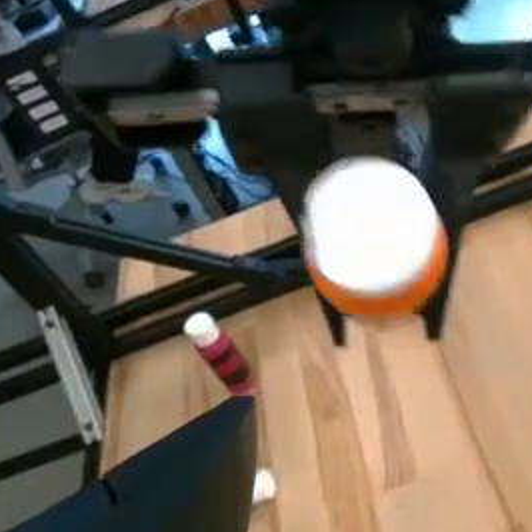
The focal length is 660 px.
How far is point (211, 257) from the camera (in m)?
0.71
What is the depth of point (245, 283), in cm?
73.4
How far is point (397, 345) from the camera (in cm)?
65.6
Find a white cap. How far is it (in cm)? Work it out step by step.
Position in the image: (371, 223)
Endpoints: (306, 194), (431, 256)
Size in the image = sqrt((431 - 306)**2 + (256 - 194)**2) = 140 px
Actual size ~ 2.8 cm
Depth = focal length * actual size / size in the image = 660 * 2.8 / 140 = 13.2 cm
